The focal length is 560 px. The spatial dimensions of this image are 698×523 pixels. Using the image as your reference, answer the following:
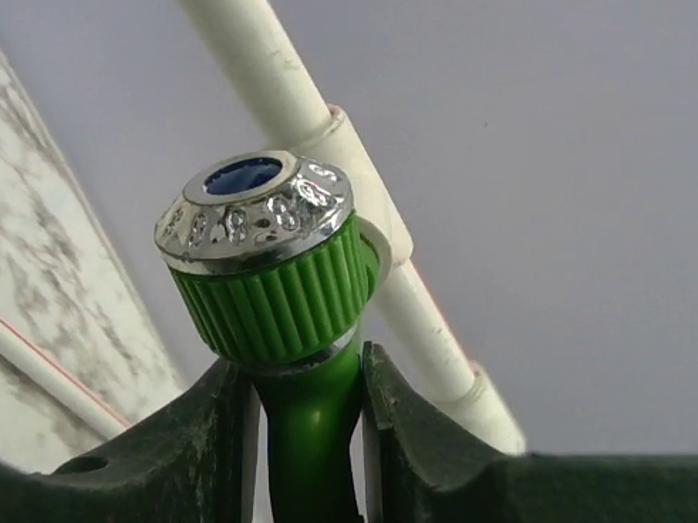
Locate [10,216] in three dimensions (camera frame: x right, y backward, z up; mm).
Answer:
(-364, -584, 48)

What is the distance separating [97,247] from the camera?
0.704 meters

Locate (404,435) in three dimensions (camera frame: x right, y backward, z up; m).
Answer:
(0.008, -0.084, -0.027)

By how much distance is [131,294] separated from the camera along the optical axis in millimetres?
728

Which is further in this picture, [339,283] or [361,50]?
[361,50]

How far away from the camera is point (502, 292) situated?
668 mm

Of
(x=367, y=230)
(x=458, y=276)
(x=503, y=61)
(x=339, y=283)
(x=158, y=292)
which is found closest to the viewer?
(x=339, y=283)

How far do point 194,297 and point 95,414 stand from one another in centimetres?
53.2

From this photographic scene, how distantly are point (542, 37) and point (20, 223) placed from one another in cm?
60.2

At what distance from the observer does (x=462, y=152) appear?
65.1cm

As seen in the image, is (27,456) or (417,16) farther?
(417,16)

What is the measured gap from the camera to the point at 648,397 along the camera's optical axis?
66.0 cm

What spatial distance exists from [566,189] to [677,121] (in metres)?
0.130

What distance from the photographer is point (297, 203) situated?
0.100 m

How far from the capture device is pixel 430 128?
0.652 meters

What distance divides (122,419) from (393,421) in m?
0.571

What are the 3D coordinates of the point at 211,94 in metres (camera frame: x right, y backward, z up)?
(-0.171, -0.691, 0.206)

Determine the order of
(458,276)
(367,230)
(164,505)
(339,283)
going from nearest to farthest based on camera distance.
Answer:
(164,505), (339,283), (367,230), (458,276)

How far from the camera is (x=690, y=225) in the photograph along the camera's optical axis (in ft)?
2.044

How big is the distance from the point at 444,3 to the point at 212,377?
0.614 m

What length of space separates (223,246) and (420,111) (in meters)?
0.591

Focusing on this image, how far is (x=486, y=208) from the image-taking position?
65.6 centimetres

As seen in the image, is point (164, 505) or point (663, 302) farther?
point (663, 302)
